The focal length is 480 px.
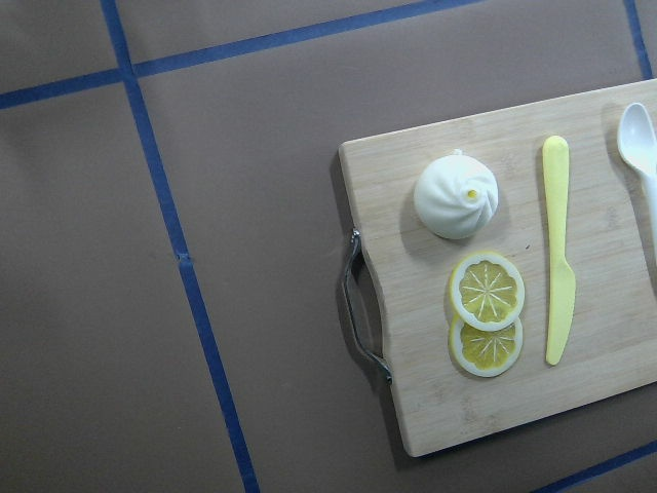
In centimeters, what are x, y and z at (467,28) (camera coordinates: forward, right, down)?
(37.0, 10.8, -17.1)

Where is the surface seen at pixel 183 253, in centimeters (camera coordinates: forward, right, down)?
(33.8, -10.3, 0.3)

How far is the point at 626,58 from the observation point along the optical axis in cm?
39.3

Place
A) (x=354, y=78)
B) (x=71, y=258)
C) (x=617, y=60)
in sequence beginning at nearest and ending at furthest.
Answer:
1. (x=71, y=258)
2. (x=354, y=78)
3. (x=617, y=60)

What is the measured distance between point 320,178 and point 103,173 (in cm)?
15.1

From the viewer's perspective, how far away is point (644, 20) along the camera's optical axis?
0.395m

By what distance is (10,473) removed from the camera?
0.321m

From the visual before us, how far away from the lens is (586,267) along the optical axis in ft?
1.237

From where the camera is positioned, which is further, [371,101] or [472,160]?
[371,101]

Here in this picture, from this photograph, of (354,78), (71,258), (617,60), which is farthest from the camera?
(617,60)

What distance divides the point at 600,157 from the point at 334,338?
10.01 inches

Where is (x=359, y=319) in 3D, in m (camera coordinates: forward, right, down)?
(0.359, 0.023, 0.053)

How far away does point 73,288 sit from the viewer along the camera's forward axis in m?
0.326

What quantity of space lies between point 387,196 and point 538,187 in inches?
4.76

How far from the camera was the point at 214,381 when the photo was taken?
1.122ft

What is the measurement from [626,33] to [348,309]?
32.4 cm

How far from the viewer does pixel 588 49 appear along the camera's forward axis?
15.23 inches

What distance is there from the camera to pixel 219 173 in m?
0.341

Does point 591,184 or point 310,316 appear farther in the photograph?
point 591,184

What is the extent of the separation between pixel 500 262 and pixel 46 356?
0.330 metres

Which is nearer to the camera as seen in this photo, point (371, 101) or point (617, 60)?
point (371, 101)

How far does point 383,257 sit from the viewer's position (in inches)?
13.82

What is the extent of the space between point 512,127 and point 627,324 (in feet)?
0.602
